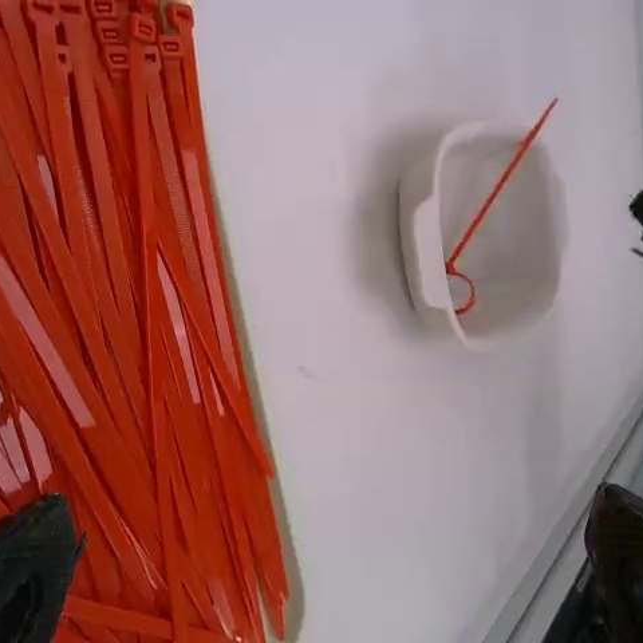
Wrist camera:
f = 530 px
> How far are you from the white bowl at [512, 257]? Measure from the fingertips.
39.3 cm
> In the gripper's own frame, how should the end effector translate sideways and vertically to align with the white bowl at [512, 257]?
right 15.5 cm and down 7.0 cm
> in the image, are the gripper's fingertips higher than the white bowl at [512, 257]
no
